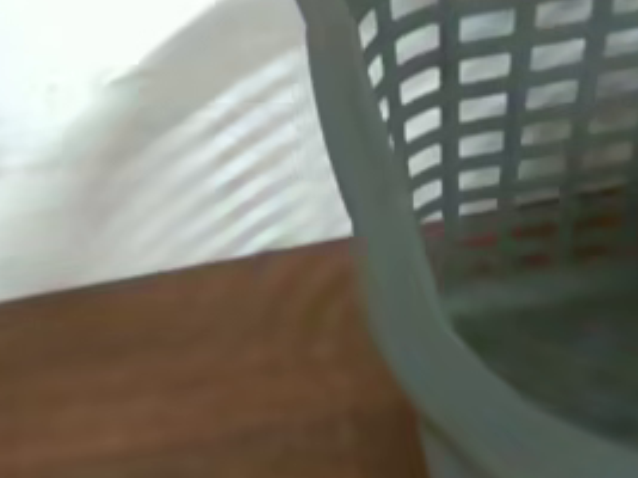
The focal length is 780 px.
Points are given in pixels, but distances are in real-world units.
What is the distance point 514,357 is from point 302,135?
19.8cm

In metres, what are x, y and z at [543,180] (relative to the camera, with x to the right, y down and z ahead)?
(0.123, -0.031, 0.456)

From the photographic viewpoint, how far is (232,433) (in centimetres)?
48.8

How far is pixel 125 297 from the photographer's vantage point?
1.895 ft

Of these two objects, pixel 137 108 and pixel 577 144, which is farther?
pixel 137 108

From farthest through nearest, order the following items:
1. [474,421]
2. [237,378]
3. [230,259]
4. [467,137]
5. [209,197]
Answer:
1. [230,259]
2. [209,197]
3. [237,378]
4. [467,137]
5. [474,421]

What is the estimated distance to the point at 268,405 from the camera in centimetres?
50.2

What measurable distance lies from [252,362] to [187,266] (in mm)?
108

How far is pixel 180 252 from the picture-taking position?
0.584m

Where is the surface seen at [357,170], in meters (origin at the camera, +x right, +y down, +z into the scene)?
(0.010, -0.019, 0.227)

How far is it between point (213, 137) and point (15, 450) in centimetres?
24.8

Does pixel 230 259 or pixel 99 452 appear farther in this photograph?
pixel 230 259

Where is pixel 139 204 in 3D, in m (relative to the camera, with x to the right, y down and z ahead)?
(-0.129, -0.025, 0.546)

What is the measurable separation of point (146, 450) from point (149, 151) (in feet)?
0.648

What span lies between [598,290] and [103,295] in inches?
13.60

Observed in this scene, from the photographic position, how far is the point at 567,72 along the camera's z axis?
16.22 inches

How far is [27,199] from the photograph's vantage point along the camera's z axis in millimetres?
524

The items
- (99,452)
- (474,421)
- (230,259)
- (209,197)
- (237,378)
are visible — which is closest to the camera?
(474,421)

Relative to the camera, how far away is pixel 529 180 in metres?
0.454

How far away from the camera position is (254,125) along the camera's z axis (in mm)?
520

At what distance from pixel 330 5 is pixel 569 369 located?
0.905 ft

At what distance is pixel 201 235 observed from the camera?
0.577 m

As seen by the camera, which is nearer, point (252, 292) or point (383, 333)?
point (383, 333)
